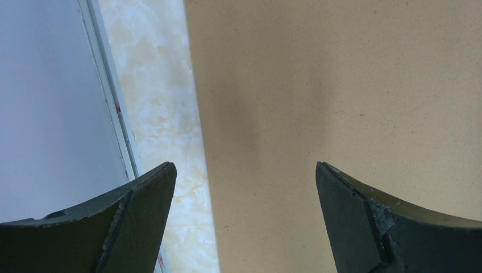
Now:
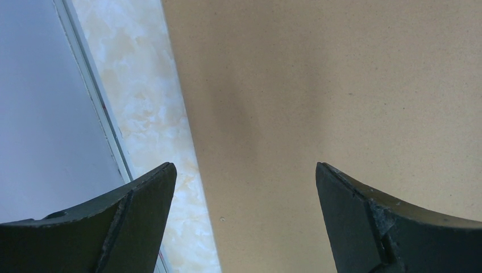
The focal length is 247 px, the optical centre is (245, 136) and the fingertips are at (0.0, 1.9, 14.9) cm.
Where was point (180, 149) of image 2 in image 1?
[191, 157]
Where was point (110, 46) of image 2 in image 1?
[132, 52]
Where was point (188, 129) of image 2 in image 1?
[201, 138]
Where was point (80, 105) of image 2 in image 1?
[96, 106]
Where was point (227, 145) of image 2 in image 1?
[238, 156]
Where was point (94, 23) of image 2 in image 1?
[119, 29]
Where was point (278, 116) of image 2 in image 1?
[289, 131]
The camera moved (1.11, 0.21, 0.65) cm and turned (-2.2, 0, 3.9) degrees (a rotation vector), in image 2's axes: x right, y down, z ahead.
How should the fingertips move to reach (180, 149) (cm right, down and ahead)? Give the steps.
In image 1: (191, 157)
Lens distortion: small
With the camera's turn undone = (191, 157) rotated by (2.2, 0, -3.9) degrees = (192, 151)
Parallax in x = 192 - 180 = 12 px
Pixels from centre = 192 - 245 = -53 px
Depth = (focal length * move right - pixels from centre * move ahead) / parallax = (247 * 1.11 - (-53) * 0.65) / 12 = (274.17 - (-34.45)) / 12 = 308.62 / 12 = 25.7 cm
Right of the camera = (x - centre x) * depth / focal length = (180 - 245) * 25.7 / 247 = -6.8 cm
Down from the camera = (y - centre y) * depth / focal length = (149 - 136) * 25.7 / 247 = 1.4 cm
Offset = (right, down, depth) - fingertips = (-6.8, 1.4, 25.7) - (0.0, 1.9, 14.9) = (-6.8, -0.5, 10.8) cm
Would closing now pinch that exact spot? no
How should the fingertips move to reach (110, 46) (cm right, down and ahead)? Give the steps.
In image 1: (132, 52)
Lens distortion: small
With the camera's turn undone = (132, 52) rotated by (2.2, 0, -3.9) degrees = (125, 49)
Parallax in x = 125 - 110 = 15 px
Pixels from centre = 125 - 245 = -120 px
Depth = (focal length * move right - pixels from centre * move ahead) / parallax = (247 * 1.11 - (-120) * 0.65) / 15 = (274.17 - (-78)) / 15 = 352.17 / 15 = 23.5 cm
Right of the camera: about -13.0 cm
Down from the camera: about -8.7 cm
Offset = (right, down, depth) - fingertips = (-13.0, -8.7, 23.5) - (0.0, 1.9, 14.9) = (-13.0, -10.6, 8.6) cm
Would closing now pinch that exact spot? no
